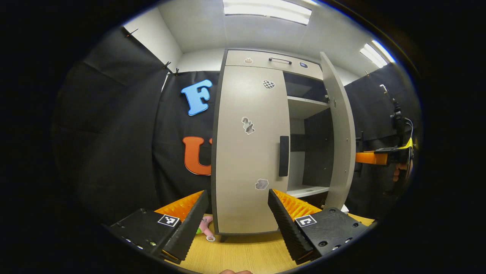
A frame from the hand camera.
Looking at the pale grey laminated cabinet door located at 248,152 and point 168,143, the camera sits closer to the pale grey laminated cabinet door located at 248,152.
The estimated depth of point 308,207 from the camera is 84 millimeters.
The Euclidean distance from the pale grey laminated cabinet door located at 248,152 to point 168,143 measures 705 millimeters.
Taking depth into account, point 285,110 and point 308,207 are 367 millimeters apart.
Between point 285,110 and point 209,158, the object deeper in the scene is point 209,158.
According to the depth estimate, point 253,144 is 372 millimeters from the camera.
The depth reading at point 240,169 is 361 millimeters.
